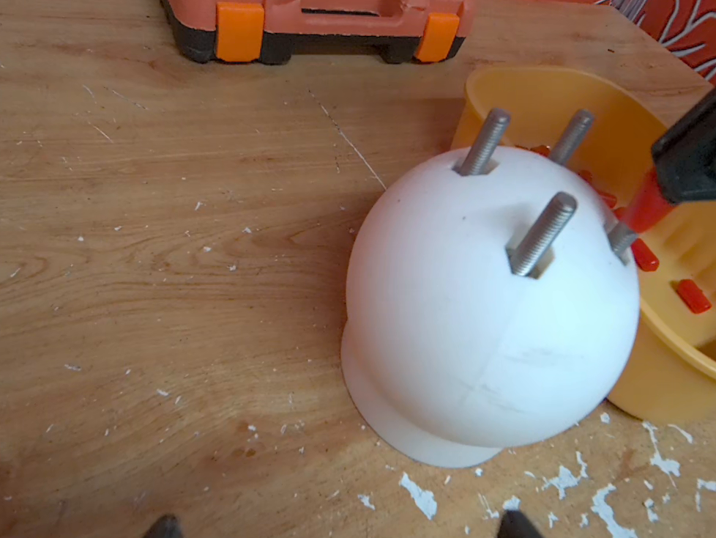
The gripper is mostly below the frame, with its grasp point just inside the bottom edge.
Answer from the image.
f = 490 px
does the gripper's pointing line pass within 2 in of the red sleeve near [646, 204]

No

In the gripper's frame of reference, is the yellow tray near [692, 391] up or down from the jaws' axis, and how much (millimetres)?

68 mm down

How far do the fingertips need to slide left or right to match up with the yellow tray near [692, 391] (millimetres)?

166 mm right

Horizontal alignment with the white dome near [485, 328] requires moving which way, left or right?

Right

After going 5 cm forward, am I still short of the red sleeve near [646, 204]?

Yes

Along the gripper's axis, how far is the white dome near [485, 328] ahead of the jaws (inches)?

2.7 in

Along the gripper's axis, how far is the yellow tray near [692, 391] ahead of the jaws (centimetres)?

11.7 cm

